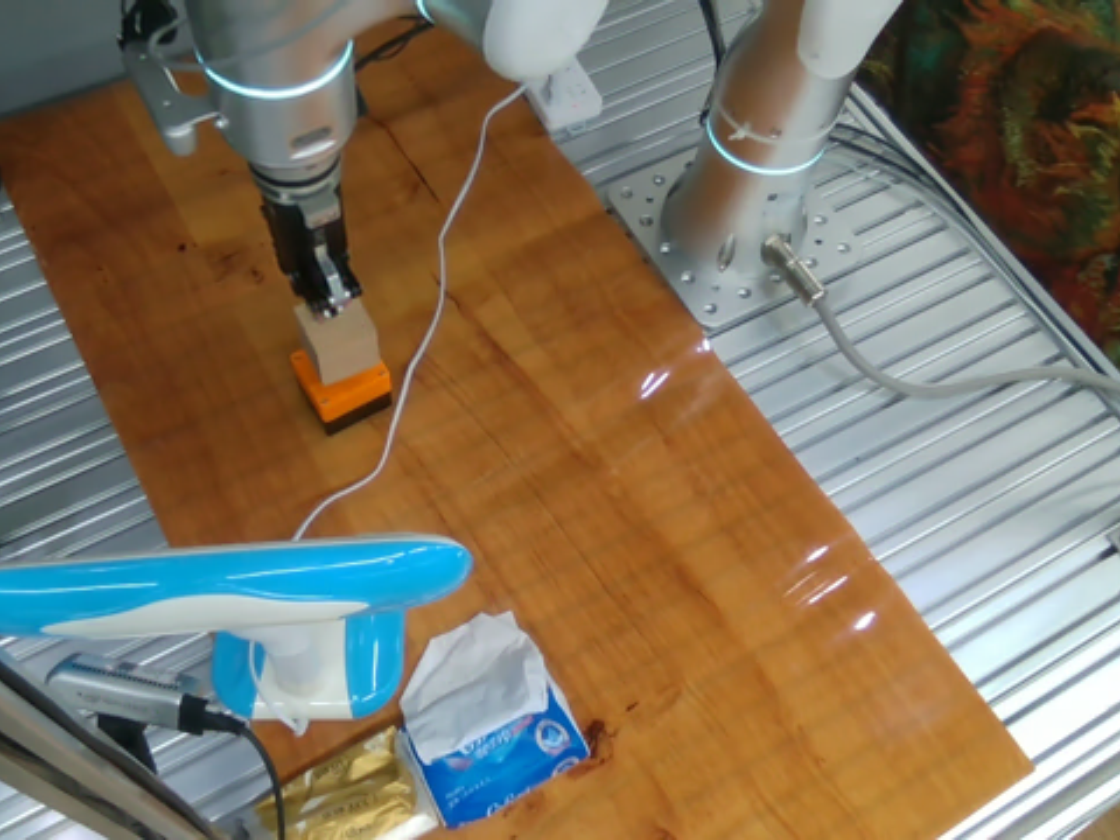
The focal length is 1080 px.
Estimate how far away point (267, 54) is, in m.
0.65
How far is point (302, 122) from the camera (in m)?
0.71
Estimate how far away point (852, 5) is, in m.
0.89
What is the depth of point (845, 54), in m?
0.95
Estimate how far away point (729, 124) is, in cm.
106.0
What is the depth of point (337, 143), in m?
0.74
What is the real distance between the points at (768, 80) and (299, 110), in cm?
48.8
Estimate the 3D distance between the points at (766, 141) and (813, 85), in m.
0.08
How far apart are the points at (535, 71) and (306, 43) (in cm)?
14.0
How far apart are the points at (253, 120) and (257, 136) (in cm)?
1.4
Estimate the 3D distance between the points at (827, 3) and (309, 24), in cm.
46.3
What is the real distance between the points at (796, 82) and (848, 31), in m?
0.07
